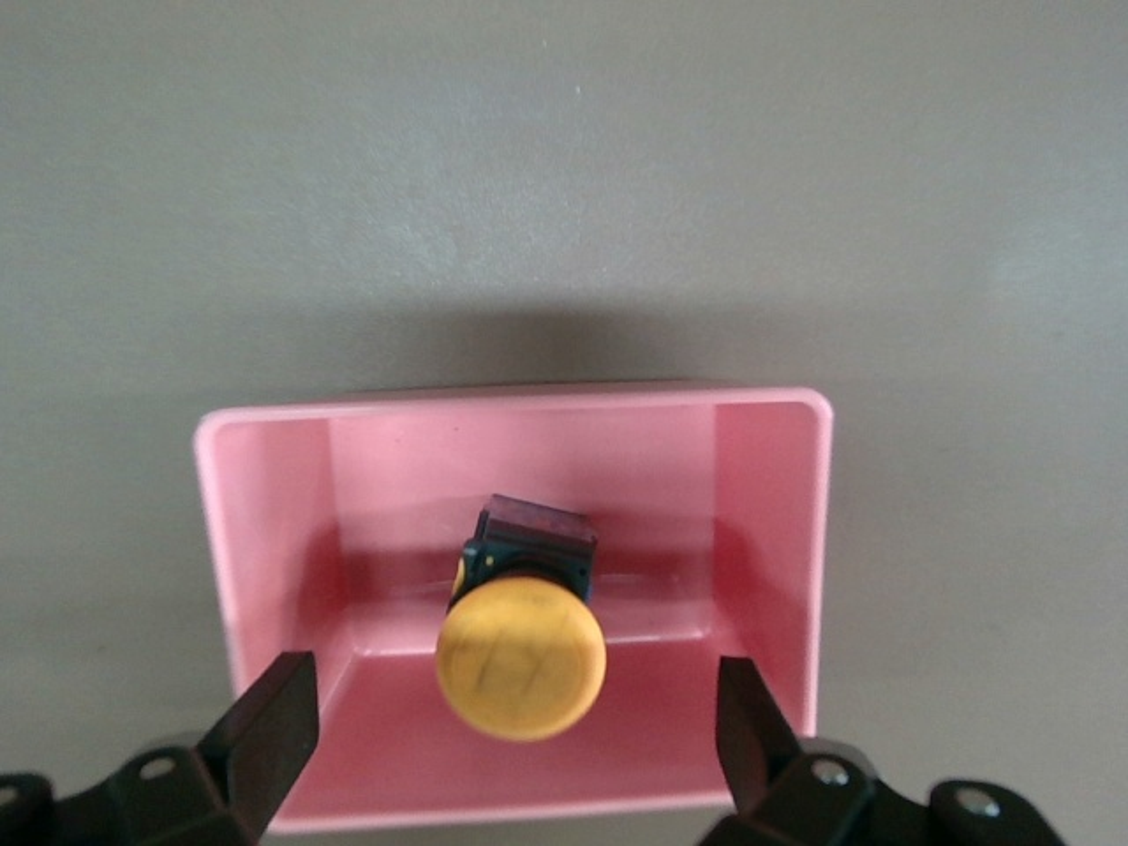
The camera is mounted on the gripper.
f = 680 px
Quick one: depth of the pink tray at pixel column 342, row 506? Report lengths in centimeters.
Around 22.7cm.
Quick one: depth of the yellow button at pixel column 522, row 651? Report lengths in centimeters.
Around 15.2cm.
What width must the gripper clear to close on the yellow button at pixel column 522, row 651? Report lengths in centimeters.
Around 3.8cm.
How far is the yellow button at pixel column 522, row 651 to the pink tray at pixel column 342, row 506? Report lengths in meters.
Around 0.102m.
